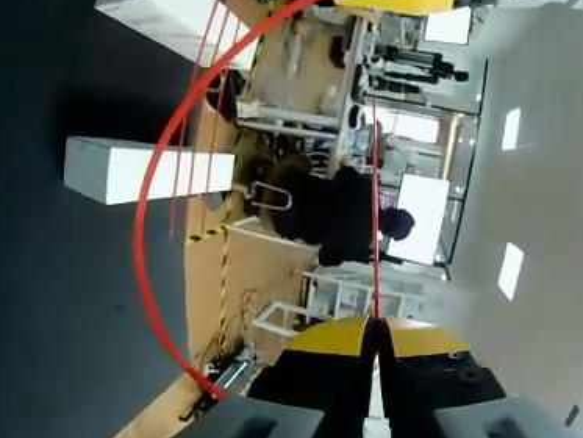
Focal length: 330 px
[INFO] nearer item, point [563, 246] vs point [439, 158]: point [563, 246]
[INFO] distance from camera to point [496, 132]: 4.73 m
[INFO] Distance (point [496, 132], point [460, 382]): 6.00 m
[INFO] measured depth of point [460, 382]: 0.06 m
